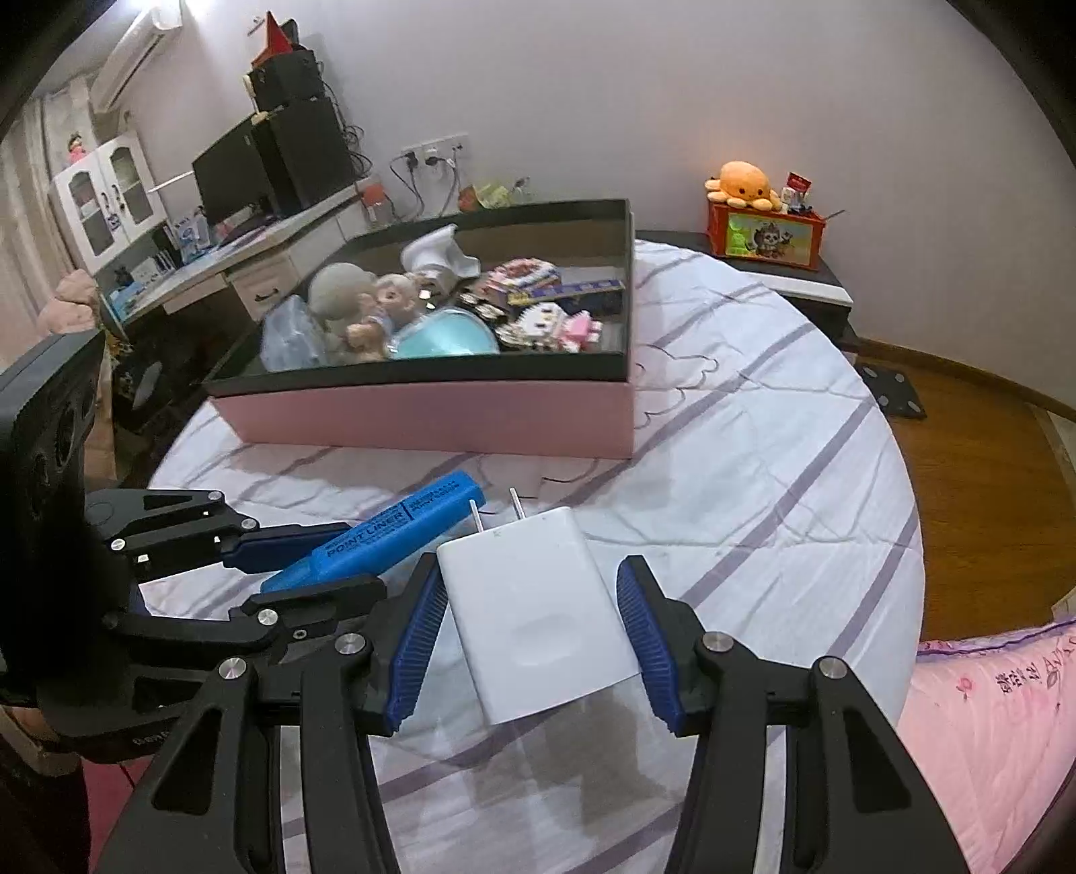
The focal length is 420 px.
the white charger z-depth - 90 millimetres
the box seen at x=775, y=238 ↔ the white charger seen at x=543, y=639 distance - 1187 millimetres
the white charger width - 37 millimetres
